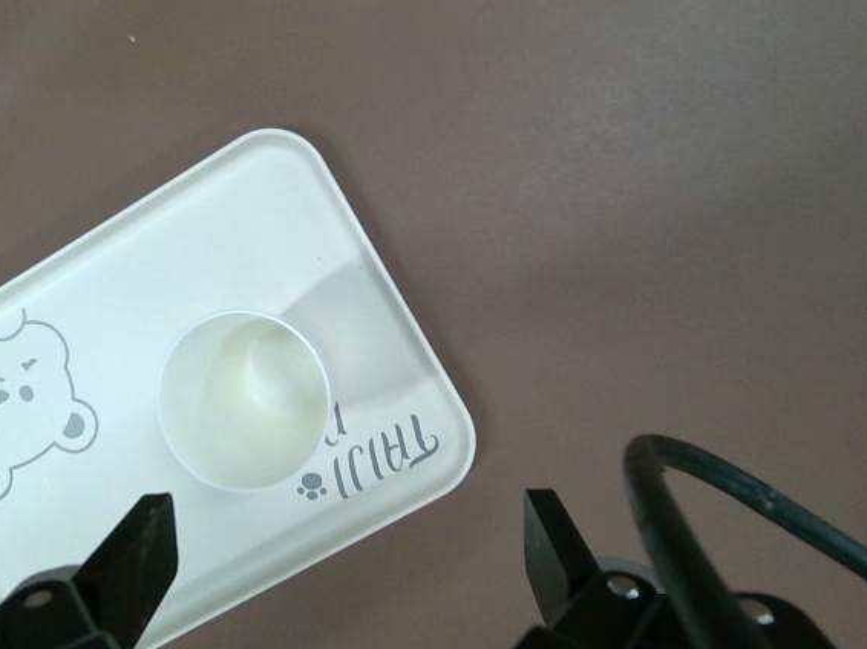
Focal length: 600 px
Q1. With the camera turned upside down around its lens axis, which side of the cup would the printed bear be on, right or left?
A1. Right

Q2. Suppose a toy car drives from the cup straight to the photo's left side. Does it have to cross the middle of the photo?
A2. No

